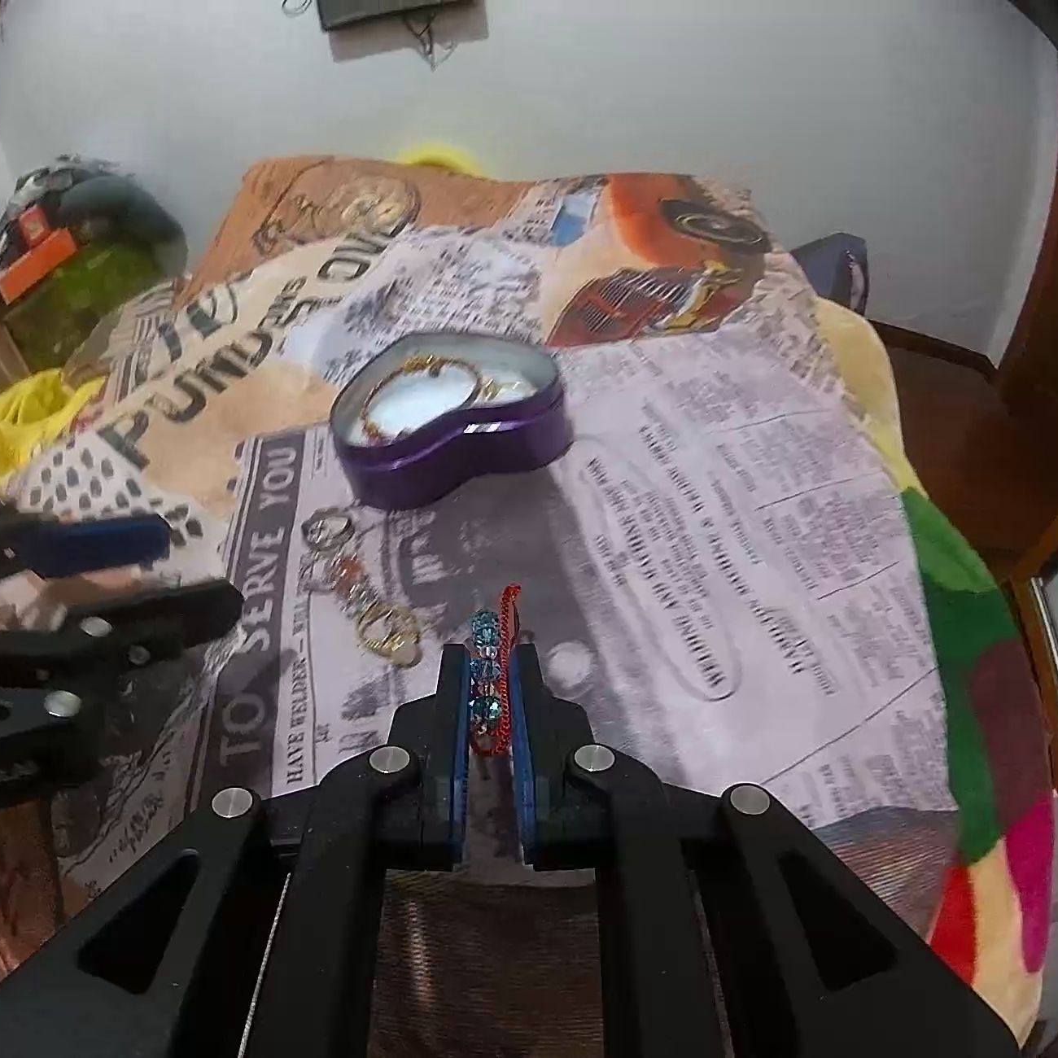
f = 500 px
The z-distance from the camera to the purple heart-shaped tin is 8.0 inches.
The purple heart-shaped tin is approximately 3.8 inches in width.
